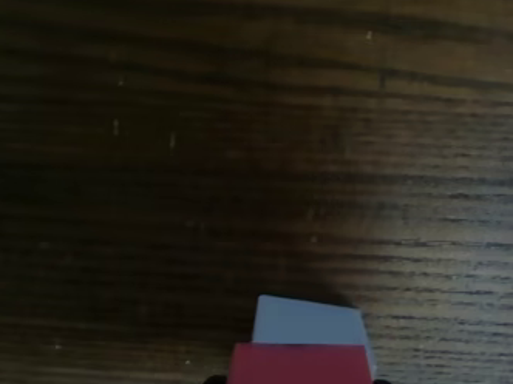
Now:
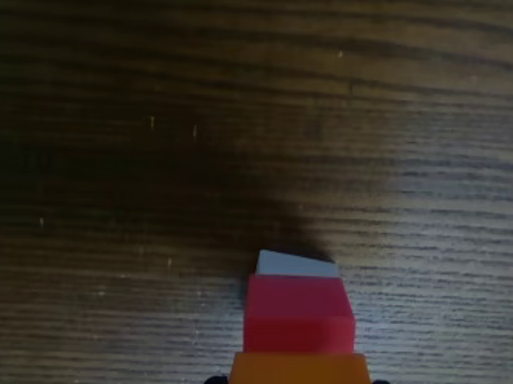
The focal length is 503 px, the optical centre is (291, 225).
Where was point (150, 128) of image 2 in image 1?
[113, 136]
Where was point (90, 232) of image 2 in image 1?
[39, 270]
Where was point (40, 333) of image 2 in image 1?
out of view
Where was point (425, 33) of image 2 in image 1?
[486, 5]
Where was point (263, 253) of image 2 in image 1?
[263, 299]
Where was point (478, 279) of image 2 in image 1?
out of view
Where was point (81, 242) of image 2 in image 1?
[28, 284]
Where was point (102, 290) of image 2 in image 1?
[58, 344]
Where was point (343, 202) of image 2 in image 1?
[370, 234]
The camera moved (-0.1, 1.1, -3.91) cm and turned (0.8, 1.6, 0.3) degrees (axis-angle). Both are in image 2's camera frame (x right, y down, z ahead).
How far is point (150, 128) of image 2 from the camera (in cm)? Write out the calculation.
In image 1: (113, 136)
Lens distortion: small
Without the rotation = (113, 136) rotated by (-0.8, -1.6, -0.3) degrees = (97, 143)
Disparity in x = 97 - 150 = -53 px
Pixels from centre = 97 - 291 = -194 px
Depth = (focal length × move right - pixels from centre × move ahead) / disparity = (503 × (-0.1) - (-194) × (-3.91)) / (-53) = (-50.3 - 758.54) / (-53) = -808.84 / (-53) = 15.3 cm
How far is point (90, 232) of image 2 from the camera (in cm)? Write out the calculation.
In image 1: (39, 270)
Lens distortion: small
Without the rotation = (39, 270) rotated by (-0.8, -1.6, -0.3) degrees = (21, 279)
Disparity in x = 21 - 90 = -69 px
Pixels from centre = 21 - 291 = -270 px
Depth = (focal length × move right - pixels from centre × move ahead) / disparity = (503 × (-0.1) - (-270) × (-3.91)) / (-69) = (-50.3 - 1055.7) / (-69) = -1106 / (-69) = 16.0 cm
